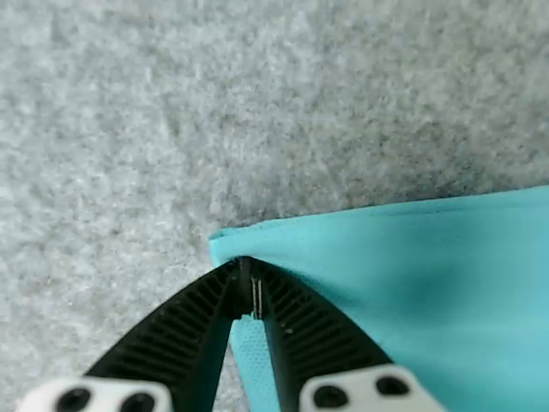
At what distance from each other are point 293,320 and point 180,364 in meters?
0.029

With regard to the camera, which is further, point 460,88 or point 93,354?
point 93,354

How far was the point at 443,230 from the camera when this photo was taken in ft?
0.369

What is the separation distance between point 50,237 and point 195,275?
0.044 meters

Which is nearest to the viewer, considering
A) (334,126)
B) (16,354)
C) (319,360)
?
(319,360)

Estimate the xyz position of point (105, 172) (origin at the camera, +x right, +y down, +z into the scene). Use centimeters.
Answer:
(-4.4, -0.8, 10.8)

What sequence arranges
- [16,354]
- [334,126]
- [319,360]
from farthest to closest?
[16,354]
[334,126]
[319,360]

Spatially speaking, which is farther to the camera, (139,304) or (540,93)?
(139,304)

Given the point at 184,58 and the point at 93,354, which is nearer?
the point at 184,58

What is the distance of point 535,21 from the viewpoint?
9.6 centimetres

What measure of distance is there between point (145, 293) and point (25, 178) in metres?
0.048

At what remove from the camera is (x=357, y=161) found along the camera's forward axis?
0.354 ft

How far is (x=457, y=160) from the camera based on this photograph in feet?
0.355

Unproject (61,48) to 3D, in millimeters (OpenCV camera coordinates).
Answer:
(-50, -38, 96)

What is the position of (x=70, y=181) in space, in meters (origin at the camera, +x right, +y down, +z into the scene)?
(-0.054, -0.006, 0.109)

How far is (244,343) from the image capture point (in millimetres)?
125

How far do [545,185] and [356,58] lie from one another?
6.6cm

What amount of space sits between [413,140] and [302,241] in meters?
0.042

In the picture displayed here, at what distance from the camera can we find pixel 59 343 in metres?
0.130

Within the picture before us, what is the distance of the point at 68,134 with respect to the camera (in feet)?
0.341

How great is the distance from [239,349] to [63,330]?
58 mm

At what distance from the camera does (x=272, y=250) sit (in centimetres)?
11.6

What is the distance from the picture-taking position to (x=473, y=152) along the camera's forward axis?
107 millimetres
